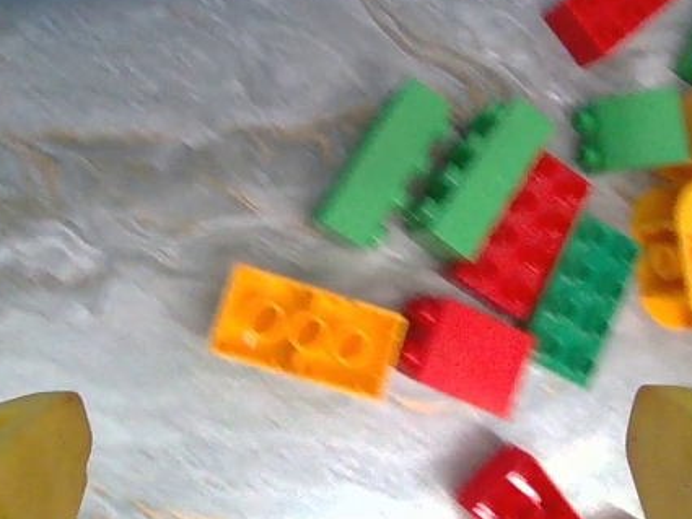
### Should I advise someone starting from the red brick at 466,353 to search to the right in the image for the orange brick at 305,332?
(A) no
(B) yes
(A) no

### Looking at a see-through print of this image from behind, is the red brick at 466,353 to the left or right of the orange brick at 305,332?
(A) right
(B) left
(B) left

